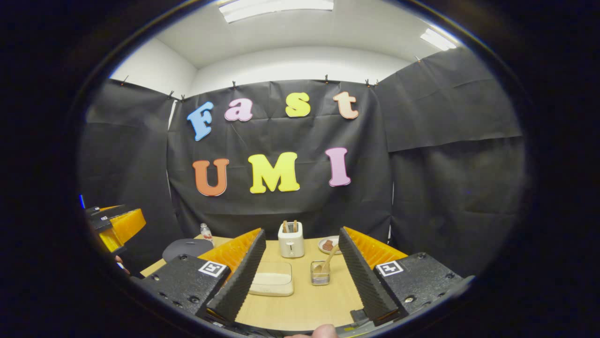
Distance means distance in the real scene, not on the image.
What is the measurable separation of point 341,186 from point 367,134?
1.862 feet

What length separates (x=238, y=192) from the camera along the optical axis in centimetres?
109.4

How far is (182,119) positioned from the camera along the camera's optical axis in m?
1.001

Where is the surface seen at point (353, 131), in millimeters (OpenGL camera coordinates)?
(440, 388, -1174)

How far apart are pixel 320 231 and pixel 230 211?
2.418 feet

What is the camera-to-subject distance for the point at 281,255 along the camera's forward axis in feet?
2.369

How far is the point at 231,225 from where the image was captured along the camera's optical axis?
41.86 inches

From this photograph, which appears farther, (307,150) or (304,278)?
(307,150)

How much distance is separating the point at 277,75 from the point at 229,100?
54.6 centimetres

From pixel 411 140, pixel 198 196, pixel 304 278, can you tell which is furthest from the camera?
pixel 198 196

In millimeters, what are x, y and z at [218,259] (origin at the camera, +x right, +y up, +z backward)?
(-55, -66, -75)

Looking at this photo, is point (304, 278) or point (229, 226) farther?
point (229, 226)

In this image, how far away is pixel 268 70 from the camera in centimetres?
118.9

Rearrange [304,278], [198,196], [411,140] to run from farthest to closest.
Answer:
[198,196], [411,140], [304,278]

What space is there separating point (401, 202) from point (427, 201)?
0.280m

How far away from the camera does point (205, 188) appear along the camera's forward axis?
3.419ft

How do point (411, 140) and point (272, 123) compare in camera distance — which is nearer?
point (411, 140)

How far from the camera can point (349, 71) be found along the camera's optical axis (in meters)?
1.239

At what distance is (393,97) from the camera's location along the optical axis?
0.973m

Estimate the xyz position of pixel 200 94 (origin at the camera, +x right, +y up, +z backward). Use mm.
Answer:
(-960, 844, -1030)

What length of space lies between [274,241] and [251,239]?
0.969m

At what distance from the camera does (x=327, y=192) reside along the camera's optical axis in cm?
115.4

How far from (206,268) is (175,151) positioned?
4.767 feet
